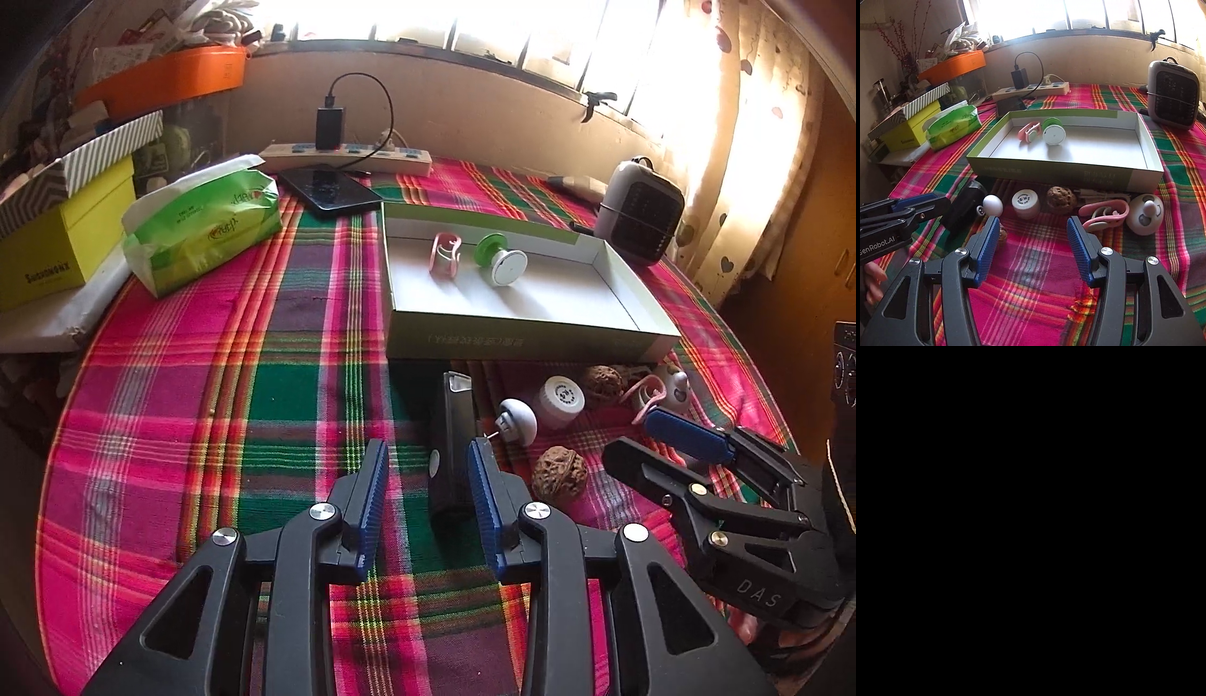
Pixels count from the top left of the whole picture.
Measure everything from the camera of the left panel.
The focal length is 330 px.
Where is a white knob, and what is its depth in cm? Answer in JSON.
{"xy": [516, 420], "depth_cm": 15.3}
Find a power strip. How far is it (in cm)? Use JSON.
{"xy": [349, 155], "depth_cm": 38.1}
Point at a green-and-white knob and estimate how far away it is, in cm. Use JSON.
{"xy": [499, 262], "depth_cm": 23.7}
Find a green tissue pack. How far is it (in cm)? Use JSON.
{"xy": [203, 225], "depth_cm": 19.6}
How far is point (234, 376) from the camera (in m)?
0.162
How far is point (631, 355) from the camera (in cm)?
21.8
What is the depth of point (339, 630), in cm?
9.5
